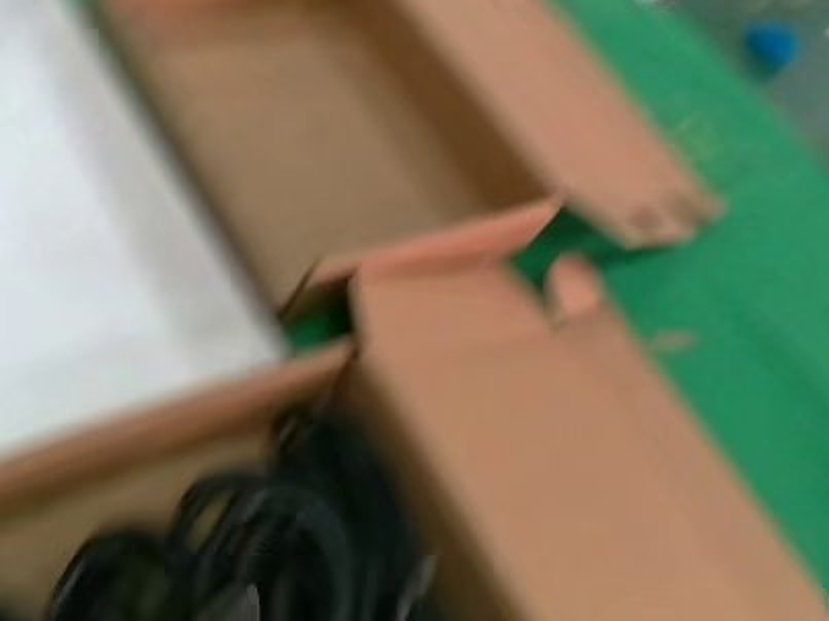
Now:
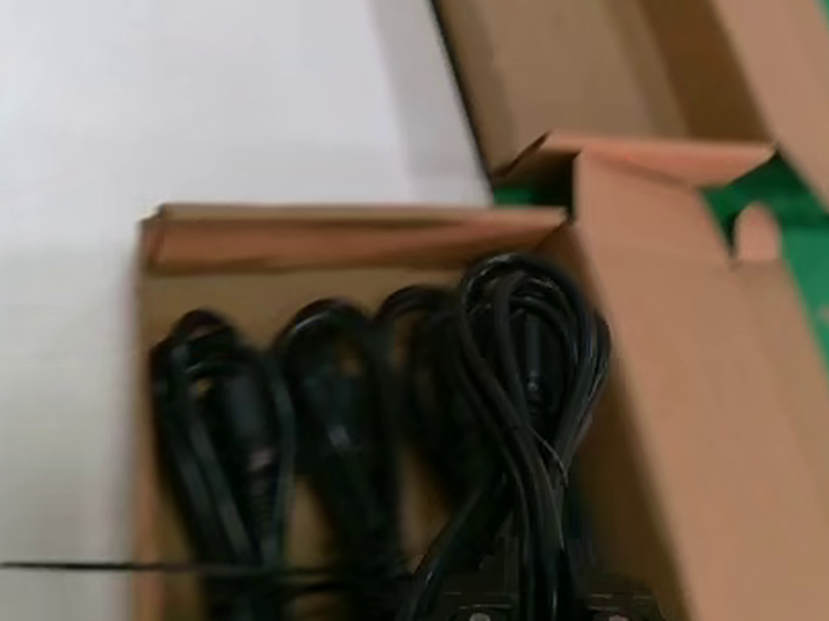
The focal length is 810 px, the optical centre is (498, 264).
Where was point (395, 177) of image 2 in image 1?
[163, 358]
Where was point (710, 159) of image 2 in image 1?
[501, 230]
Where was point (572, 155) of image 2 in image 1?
[346, 279]
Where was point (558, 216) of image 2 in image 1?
[342, 354]
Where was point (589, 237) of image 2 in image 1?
[386, 359]
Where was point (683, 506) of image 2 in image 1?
[557, 615]
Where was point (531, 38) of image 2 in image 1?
[288, 158]
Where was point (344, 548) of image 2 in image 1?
out of view
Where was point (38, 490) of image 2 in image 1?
out of view
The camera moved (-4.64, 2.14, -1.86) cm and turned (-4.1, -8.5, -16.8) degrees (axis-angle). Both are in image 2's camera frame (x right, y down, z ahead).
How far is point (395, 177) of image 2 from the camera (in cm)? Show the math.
In image 1: (163, 358)
Lens distortion: small
Corrected for the turn = (163, 358) rotated by (4.1, 8.5, 16.8) degrees = (292, 219)
Parallax in x = 292 - 395 = -103 px
Pixels from centre = 292 - 498 = -206 px
Depth = (focal length * move right - pixels from centre * move ahead) / parallax = (810 * (-4.64) - (-206) * (-1.86)) / (-103) = (-3758.4 - 383.16) / (-103) = -4141.56 / (-103) = 40.2 cm
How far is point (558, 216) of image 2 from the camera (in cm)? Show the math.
In image 1: (342, 354)
Lens distortion: small
Corrected for the turn = (342, 354) rotated by (4.1, 8.5, 16.8) degrees = (452, 265)
Parallax in x = 452 - 558 = -106 px
Pixels from centre = 452 - 498 = -46 px
Depth = (focal length * move right - pixels from centre * move ahead) / parallax = (810 * (-4.64) - (-46) * (-1.86)) / (-106) = (-3758.4 - 85.56) / (-106) = -3843.96 / (-106) = 36.3 cm
